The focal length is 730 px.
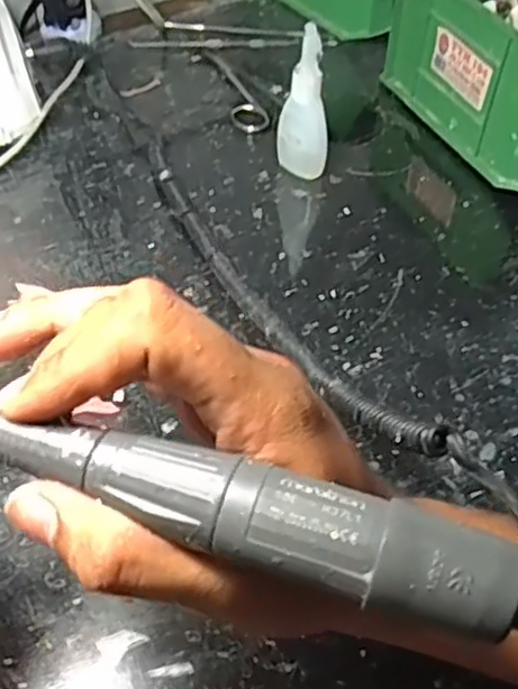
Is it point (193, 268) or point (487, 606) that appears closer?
point (487, 606)

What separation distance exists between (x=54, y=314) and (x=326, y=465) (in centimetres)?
9.4

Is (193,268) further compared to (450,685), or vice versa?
(193,268)

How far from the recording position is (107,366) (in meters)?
0.178

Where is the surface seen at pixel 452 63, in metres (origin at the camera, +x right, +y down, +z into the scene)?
(0.124, -0.179, 0.486)

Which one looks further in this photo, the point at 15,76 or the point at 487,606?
the point at 15,76

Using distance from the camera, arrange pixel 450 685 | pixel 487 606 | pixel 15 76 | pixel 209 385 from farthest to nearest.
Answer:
pixel 15 76, pixel 450 685, pixel 209 385, pixel 487 606

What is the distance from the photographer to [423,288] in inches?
16.20

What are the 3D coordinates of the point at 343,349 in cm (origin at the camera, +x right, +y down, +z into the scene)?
(4.4, 0.3, 37.8)

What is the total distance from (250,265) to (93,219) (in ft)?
0.329

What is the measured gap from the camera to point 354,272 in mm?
417

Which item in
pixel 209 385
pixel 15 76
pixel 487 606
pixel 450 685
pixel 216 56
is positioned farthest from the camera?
pixel 216 56

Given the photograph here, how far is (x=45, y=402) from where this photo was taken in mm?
184

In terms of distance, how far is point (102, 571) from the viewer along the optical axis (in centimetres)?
17.4

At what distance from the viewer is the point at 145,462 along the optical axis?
0.603 ft

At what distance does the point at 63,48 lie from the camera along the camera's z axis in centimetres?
51.6

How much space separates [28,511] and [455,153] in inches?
15.99

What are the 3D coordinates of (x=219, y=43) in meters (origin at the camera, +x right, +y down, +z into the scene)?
(-0.029, -0.224, 0.577)

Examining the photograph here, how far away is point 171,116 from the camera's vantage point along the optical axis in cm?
52.3

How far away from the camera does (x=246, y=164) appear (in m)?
0.487

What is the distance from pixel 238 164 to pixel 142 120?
0.083m

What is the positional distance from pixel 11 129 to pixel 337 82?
253mm

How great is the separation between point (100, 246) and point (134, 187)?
55mm
